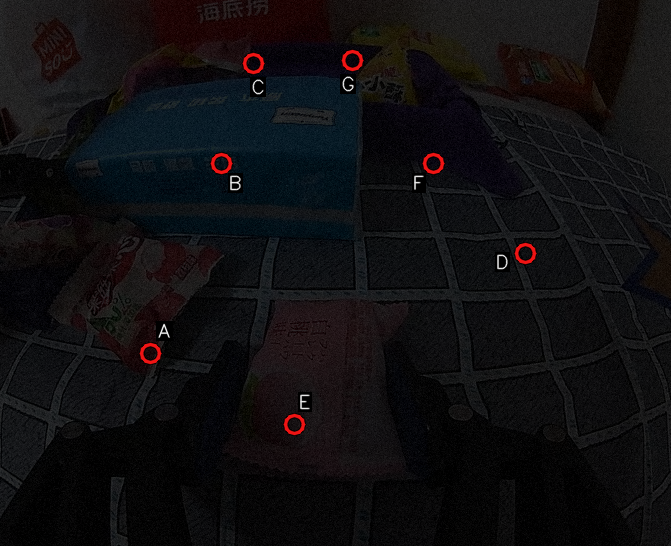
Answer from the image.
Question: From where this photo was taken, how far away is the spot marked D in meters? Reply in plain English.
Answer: It's 0.158 metres away.

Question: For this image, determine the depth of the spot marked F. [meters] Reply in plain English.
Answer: The spot marked F sits about 0.206 metres away.

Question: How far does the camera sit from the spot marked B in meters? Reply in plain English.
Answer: Around 0.125 metres.

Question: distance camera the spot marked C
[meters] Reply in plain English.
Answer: Its depth is about 0.328 metres.

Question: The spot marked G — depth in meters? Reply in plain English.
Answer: The depth is 0.320 metres.

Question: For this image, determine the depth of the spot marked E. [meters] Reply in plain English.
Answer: Somewhere near 0.090 metres.

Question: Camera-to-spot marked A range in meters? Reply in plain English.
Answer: The depth is 0.112 metres.

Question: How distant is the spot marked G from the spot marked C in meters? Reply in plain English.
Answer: Somewhere around 0.119 metres.

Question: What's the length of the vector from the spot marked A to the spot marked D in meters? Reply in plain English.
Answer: Around 0.186 metres, point to point.

